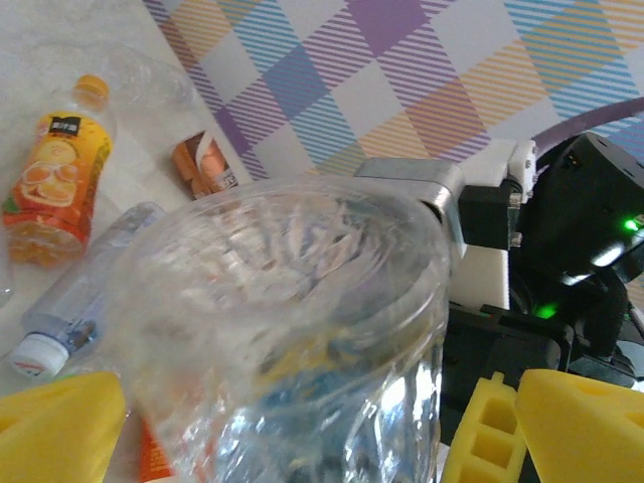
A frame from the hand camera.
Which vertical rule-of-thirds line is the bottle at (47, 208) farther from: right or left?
Right.
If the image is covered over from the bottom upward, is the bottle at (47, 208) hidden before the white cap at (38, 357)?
No.
